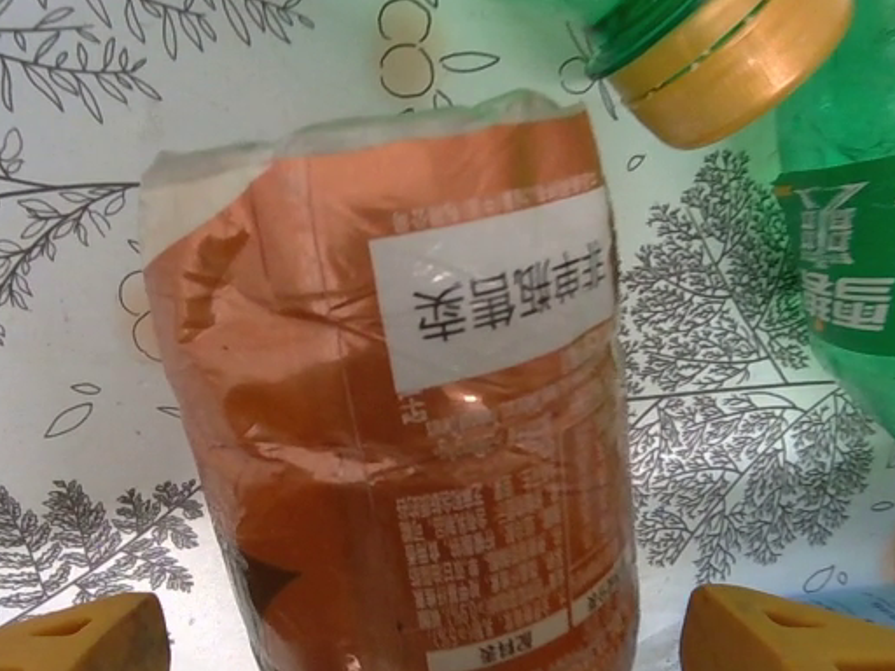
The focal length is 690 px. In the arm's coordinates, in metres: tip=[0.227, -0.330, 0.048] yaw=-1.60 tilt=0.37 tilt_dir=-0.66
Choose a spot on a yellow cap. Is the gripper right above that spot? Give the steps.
Yellow cap: at (733, 35)
Going straight down, the gripper lands at: (424, 623)
Error right in the picture ≈ 0.040 m
Error up in the picture ≈ 0.075 m
Picture right, in the arm's axes = (cos(yaw), sin(yaw)) = (cos(-1.60), sin(-1.60)) = (-0.029, -1.000)
Picture up, in the arm's axes = (-sin(yaw), cos(yaw)) = (1.000, -0.029)
Move = error right · picture right + error up · picture up = 0.040 · (-0.029, -1.000) + 0.075 · (1.000, -0.029) = (0.074, -0.042) m
Target = tip + move = (0.227, -0.330) + (0.074, -0.042) = (0.301, -0.372) m
Length of the move = √(0.074² + (-0.042)²) = 0.085 m
Lined up (within 0.02 m)? 0.085 ≥ 0.02, so no
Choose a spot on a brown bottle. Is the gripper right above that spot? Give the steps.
Brown bottle: at (418, 472)
Going straight down, the gripper lands at: (424, 623)
Error right in the picture ≈ -0.006 m
Error up in the picture ≈ 0.029 m
Picture right, in the arm's axes = (cos(yaw), sin(yaw)) = (cos(-1.60), sin(-1.60)) = (-0.029, -1.000)
Picture up, in the arm's axes = (-sin(yaw), cos(yaw)) = (1.000, -0.029)
Move = error right · picture right + error up · picture up = -0.006 · (-0.029, -1.000) + 0.029 · (1.000, -0.029) = (0.029, 0.005) m
Target = tip + move = (0.227, -0.330) + (0.029, 0.005) = (0.256, -0.325) m
Length of the move = √(0.029² + 0.005²) = 0.029 m
Lined up (within 0.02 m)? 0.029 ≥ 0.02, so no
